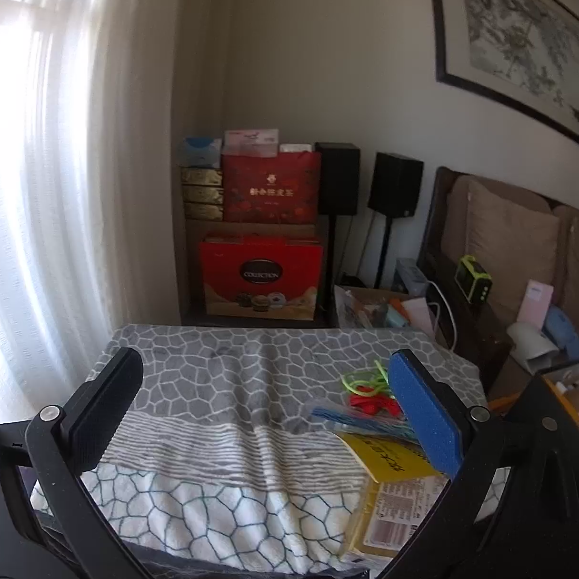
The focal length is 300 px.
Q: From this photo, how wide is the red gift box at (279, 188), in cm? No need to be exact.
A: 18 cm
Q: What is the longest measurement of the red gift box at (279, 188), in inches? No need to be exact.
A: 10 in
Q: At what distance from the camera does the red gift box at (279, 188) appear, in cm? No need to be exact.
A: 80 cm
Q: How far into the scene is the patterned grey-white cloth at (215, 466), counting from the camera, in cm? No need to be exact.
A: 28 cm
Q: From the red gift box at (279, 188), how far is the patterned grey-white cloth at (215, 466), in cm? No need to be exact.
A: 70 cm
